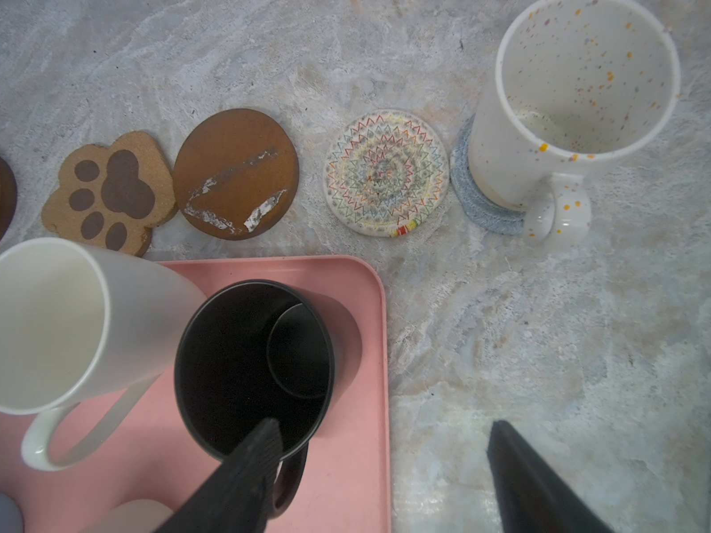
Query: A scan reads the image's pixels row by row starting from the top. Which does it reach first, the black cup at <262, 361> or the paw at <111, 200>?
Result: The paw
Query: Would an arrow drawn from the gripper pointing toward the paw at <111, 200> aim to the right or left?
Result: Left
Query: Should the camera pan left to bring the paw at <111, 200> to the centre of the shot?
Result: Yes
